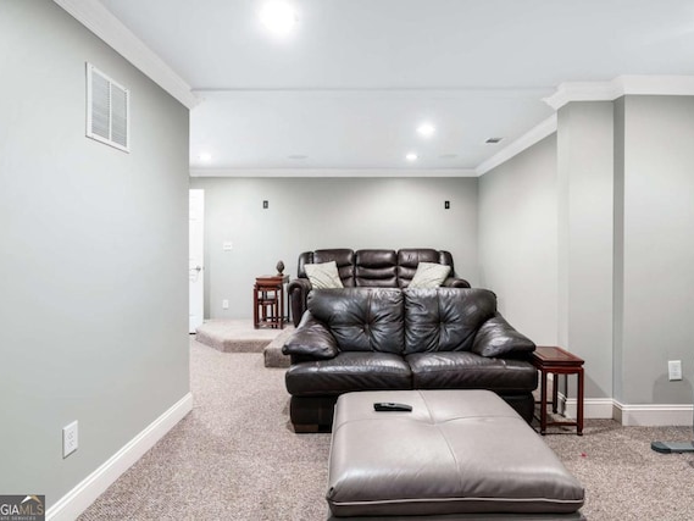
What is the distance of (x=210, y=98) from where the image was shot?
3115mm

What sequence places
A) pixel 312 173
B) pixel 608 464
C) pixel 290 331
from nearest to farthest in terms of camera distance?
pixel 608 464 → pixel 290 331 → pixel 312 173

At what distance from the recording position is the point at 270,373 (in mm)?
3966

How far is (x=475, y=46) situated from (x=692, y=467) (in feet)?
8.97

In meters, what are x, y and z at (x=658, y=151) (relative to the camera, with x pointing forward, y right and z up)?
(2.69, 2.21, 0.77)

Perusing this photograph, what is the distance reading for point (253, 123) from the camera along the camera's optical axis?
149 inches

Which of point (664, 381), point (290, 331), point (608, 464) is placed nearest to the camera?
point (608, 464)

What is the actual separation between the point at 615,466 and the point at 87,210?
3.16 m

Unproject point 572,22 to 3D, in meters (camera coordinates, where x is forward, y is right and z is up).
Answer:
(2.03, 1.20, 1.26)

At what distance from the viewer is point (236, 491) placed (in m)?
2.01

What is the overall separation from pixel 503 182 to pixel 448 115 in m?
1.94

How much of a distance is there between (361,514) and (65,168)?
1.92 metres

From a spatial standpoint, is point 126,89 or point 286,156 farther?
point 286,156

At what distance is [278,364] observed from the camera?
4.17m

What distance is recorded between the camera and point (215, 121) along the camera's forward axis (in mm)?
3727

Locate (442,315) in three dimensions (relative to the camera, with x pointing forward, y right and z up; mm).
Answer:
(3179, 786, -453)

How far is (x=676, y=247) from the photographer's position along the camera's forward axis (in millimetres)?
2699

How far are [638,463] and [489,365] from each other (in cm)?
95

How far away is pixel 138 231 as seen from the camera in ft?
7.80

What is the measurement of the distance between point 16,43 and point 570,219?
3.24 m

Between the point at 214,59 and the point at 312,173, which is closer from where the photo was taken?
the point at 214,59

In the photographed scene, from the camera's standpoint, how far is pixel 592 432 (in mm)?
2606

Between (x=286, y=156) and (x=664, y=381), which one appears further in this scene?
(x=286, y=156)
